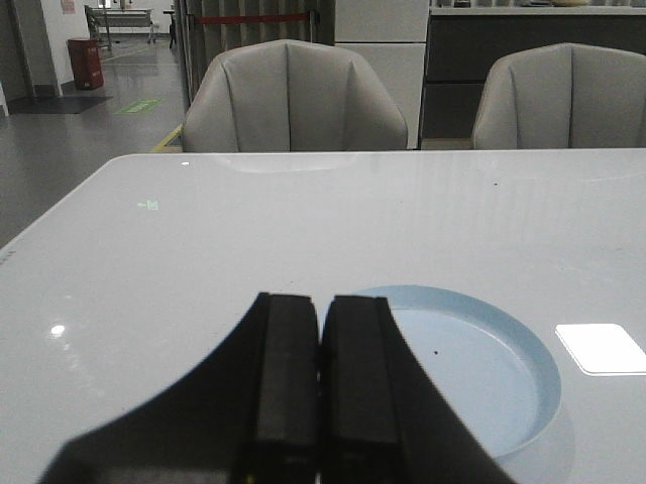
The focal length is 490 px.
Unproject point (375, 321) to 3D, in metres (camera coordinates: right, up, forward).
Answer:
(0.011, -0.021, 0.103)

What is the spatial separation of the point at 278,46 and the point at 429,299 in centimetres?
90.4

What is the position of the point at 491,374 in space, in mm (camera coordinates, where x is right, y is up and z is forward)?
(124, -115, 370)

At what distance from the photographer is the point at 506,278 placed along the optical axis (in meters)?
0.497

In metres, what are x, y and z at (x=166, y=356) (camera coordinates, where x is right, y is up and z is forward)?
(-0.124, -0.107, 0.391)

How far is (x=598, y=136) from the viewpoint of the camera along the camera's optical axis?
1.090 m

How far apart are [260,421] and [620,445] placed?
32.4cm

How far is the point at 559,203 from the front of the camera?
68.1 cm

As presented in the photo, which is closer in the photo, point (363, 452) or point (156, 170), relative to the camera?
point (363, 452)

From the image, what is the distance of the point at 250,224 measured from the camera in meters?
0.619

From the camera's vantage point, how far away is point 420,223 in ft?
2.035

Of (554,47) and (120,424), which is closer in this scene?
(120,424)

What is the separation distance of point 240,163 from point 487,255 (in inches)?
18.27

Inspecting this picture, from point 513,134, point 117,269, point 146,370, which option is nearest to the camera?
point 146,370

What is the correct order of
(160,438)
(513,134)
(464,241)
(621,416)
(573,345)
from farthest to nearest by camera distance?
1. (513,134)
2. (464,241)
3. (573,345)
4. (621,416)
5. (160,438)

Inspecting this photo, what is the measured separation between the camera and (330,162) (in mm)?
854

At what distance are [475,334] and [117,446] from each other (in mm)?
391

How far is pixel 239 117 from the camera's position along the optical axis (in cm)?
114.6

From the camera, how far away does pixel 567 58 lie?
1.110 m

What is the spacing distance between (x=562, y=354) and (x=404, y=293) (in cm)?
13.8

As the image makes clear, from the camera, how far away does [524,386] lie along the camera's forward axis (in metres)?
0.359

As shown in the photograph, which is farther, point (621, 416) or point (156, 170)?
point (156, 170)

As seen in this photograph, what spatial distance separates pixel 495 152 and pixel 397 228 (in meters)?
0.399
